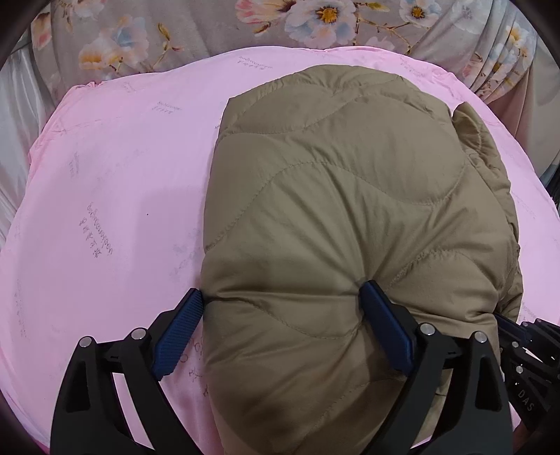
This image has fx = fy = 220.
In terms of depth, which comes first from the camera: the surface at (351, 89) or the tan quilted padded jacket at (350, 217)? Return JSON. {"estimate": "tan quilted padded jacket at (350, 217)"}
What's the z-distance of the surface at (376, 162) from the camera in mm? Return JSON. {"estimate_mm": 102}
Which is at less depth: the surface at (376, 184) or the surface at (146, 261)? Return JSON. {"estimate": "surface at (376, 184)"}
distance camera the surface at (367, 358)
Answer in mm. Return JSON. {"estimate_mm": 80}
